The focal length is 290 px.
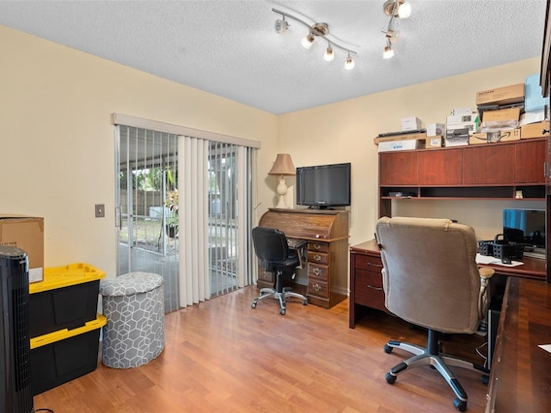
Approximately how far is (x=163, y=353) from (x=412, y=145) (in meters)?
2.93

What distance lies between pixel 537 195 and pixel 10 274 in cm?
341

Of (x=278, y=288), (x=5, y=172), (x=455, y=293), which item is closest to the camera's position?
(x=455, y=293)

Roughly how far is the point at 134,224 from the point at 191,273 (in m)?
0.88

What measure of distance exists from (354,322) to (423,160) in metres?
1.69

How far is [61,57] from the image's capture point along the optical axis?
7.81ft

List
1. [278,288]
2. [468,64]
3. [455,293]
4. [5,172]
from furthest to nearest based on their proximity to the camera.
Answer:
1. [278,288]
2. [468,64]
3. [5,172]
4. [455,293]

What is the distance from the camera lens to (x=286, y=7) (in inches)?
72.5

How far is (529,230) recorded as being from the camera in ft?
7.57

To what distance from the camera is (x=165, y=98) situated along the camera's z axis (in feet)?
10.0

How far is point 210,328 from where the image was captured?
278cm

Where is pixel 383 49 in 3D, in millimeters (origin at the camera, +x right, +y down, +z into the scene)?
(875, -1265, 2329)

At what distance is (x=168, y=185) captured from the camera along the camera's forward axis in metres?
3.10

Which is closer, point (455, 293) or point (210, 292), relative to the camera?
point (455, 293)

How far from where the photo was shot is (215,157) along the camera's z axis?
3.60 m

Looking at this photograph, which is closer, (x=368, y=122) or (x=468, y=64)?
(x=468, y=64)

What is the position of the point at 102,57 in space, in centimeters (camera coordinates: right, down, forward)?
(-153, -132, 260)

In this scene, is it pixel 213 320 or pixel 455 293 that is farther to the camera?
pixel 213 320

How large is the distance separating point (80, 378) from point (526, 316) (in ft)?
8.84

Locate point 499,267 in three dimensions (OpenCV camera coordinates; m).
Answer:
(1.58, 0.43, 2.02)

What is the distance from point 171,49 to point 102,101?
2.61 feet

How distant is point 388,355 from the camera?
229 cm

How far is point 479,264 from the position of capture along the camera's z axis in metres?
2.12
